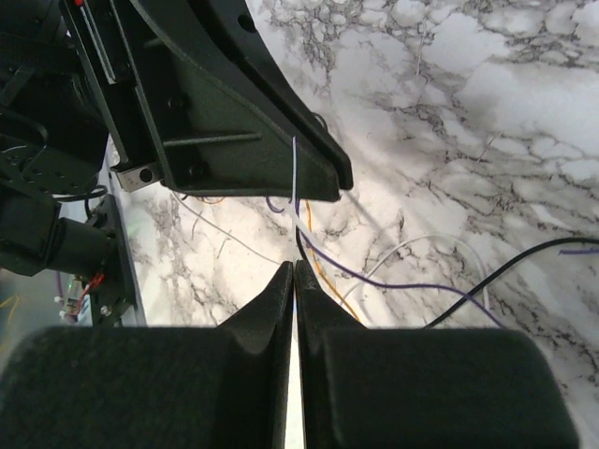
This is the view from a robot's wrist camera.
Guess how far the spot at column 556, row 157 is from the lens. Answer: around 7.7 inches
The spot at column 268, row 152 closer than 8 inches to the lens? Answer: yep
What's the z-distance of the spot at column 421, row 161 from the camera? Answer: around 9.5 inches
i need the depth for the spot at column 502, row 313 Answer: around 7.3 inches
